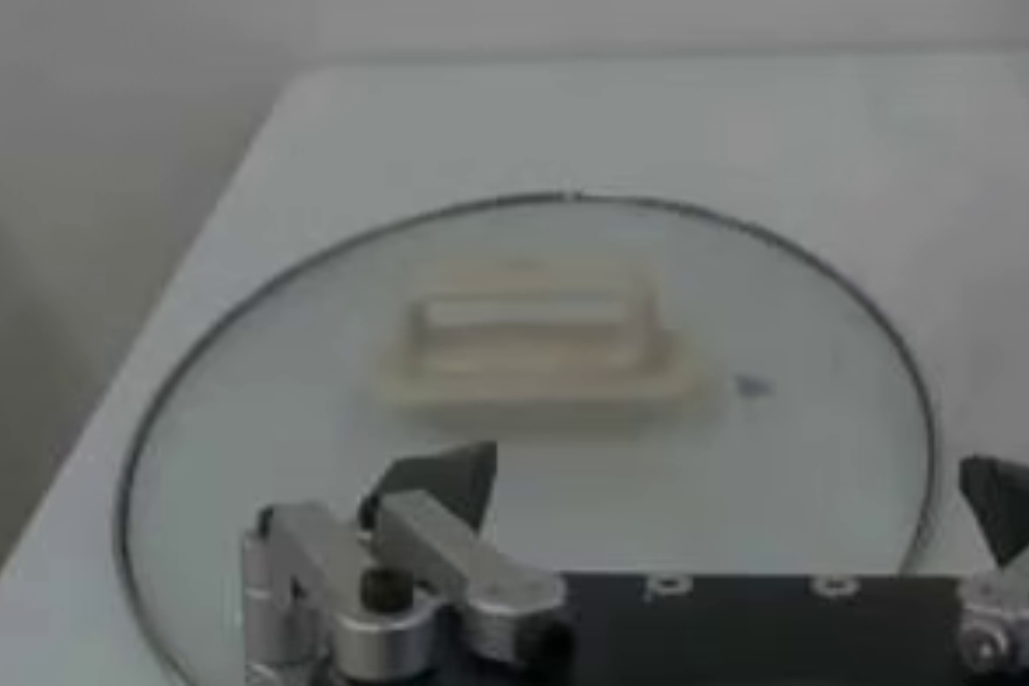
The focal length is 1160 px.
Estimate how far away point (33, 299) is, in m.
0.719
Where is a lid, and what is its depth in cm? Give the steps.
Position in the image: (614, 334)
Endpoints: (116, 534), (895, 330)
Size in the image = √((895 - 116)² + (534 - 330)²) = 805 px
Real size ≈ 28.1 cm
Depth = focal length × real size / size in the image = 1160 × 28.1 / 805 = 40.5 cm
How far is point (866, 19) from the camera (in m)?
0.641
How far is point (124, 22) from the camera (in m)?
0.624
